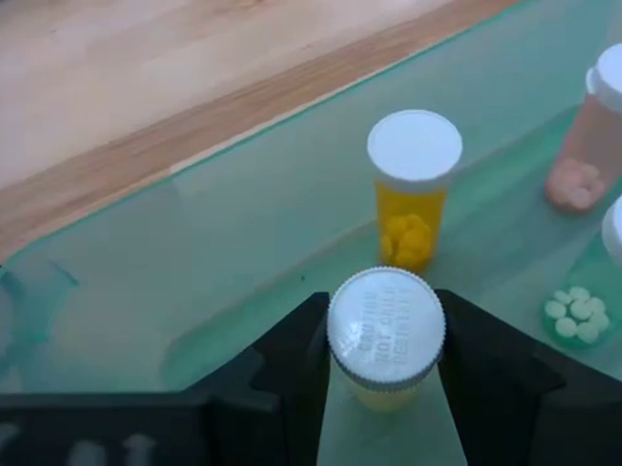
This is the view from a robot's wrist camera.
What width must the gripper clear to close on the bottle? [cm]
The bottle: about 2.9cm.
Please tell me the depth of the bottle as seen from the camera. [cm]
The bottle sits about 9.7cm away.
